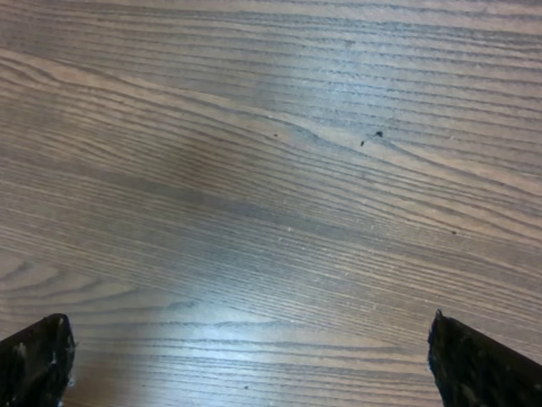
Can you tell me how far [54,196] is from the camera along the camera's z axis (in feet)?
0.93

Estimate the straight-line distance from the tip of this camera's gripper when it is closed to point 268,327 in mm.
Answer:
228

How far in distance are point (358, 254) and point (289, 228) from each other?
60 mm

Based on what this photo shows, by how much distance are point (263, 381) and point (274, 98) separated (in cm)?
24.0

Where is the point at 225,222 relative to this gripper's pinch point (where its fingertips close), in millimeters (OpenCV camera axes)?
(-31, -19, 195)

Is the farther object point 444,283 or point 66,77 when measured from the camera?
point 444,283

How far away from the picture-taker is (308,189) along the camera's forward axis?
0.29 metres

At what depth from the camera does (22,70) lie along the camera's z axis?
26.3 cm

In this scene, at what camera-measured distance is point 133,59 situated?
26.3 cm

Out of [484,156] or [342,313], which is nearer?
[484,156]

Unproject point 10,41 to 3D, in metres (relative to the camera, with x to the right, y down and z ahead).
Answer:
(-0.191, -0.119, 0.259)

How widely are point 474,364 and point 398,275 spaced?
0.768 ft

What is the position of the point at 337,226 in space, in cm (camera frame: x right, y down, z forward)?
(5.2, 1.8, 29.3)

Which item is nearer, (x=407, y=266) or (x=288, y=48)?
(x=288, y=48)

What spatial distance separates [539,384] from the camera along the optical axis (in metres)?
0.06

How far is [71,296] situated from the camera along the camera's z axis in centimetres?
30.3

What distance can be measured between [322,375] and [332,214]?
0.480 ft

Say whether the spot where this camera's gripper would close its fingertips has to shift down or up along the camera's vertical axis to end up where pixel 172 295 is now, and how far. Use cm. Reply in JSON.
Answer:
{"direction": "down", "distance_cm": 4.3}

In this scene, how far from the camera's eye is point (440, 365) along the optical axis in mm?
91

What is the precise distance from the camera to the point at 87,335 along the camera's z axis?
31.1cm

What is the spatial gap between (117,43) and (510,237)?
335 mm

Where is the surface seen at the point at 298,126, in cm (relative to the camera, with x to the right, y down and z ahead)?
(2.0, -5.8, 27.5)

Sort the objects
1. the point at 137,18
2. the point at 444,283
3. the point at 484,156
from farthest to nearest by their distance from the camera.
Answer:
the point at 444,283 → the point at 484,156 → the point at 137,18

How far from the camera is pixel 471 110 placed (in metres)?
0.28

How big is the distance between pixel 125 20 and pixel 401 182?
0.24 metres

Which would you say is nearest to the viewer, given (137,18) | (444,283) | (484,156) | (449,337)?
(449,337)

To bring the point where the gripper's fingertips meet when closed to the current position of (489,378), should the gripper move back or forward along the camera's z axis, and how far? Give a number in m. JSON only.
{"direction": "back", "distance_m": 0.022}
